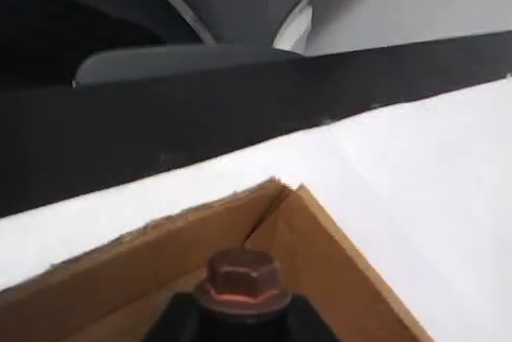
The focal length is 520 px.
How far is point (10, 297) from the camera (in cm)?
14.0
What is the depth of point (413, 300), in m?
0.248
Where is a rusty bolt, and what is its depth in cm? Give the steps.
Position in the image: (242, 283)
Opposite edges: (204, 281), (281, 281)
Span in the image = 281 - 204 = 77 px
True span: about 1.6 cm
Depth = focal length * true span / span in the image = 520 * 1.6 / 77 = 10.8 cm
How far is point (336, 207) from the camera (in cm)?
26.4
